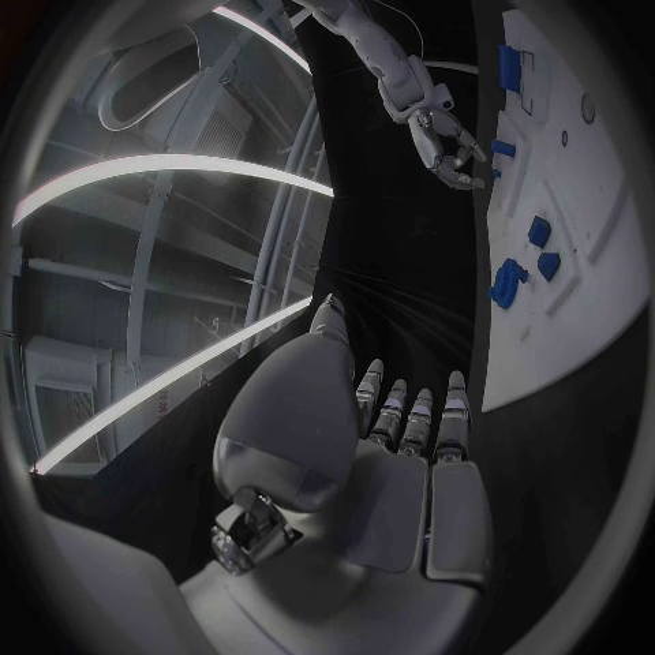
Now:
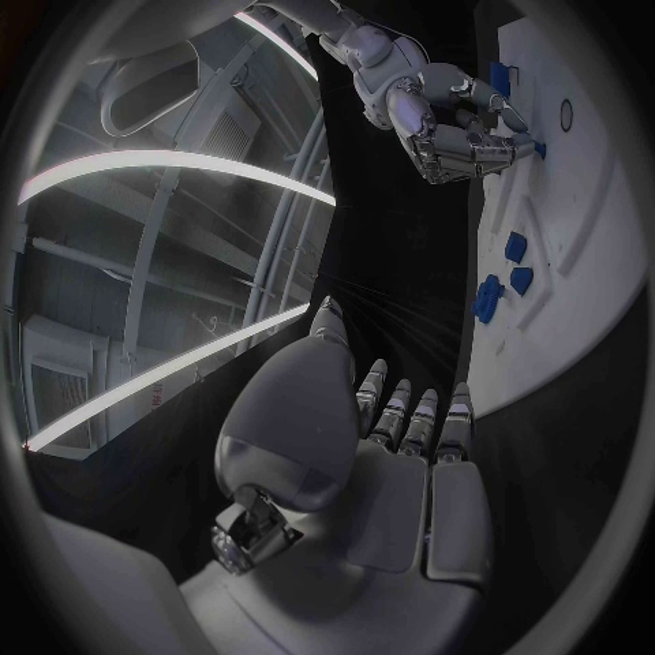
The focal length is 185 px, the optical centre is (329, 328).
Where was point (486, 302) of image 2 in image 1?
[506, 287]
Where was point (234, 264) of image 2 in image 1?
[233, 263]
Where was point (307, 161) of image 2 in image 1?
[302, 153]
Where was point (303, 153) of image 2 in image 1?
[297, 145]
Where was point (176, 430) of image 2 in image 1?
[186, 437]
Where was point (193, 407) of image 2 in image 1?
[201, 412]
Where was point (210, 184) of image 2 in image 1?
[205, 185]
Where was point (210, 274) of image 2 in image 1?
[210, 276]
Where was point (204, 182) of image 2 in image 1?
[198, 183]
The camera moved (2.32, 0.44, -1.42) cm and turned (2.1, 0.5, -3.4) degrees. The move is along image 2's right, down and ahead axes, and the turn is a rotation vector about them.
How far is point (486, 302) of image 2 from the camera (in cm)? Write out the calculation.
Match in image 1: (506, 287)
Lens distortion: too large to triangulate
Depth by eye: about 18.2 cm
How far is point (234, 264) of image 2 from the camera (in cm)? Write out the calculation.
Match in image 1: (233, 263)
Lens distortion: too large to triangulate
Depth by eye: about 215.5 cm
